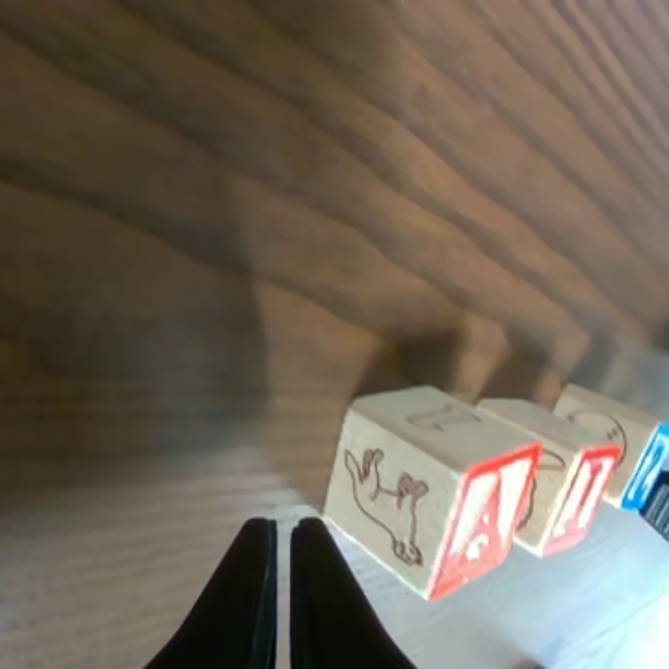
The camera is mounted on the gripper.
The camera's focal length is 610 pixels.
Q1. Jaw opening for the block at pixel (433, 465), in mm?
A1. 41

